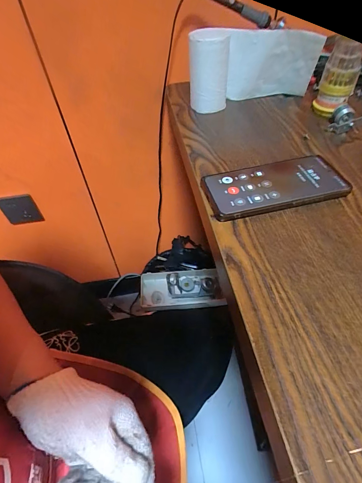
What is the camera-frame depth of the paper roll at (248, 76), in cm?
40.6
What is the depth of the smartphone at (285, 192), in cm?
31.8
